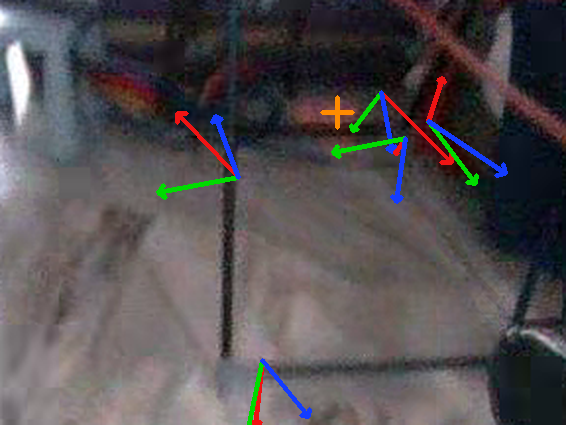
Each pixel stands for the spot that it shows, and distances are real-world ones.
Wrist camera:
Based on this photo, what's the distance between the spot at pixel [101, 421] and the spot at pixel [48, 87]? 761 millimeters
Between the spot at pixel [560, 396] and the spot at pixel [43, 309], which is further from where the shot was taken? The spot at pixel [43, 309]
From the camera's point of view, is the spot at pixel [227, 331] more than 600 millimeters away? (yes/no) Yes
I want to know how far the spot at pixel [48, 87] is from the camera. 1575 millimeters
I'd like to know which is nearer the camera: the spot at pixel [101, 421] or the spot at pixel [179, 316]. The spot at pixel [101, 421]
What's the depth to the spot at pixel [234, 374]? 1173 millimeters
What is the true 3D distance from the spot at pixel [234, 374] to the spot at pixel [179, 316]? 173 millimeters
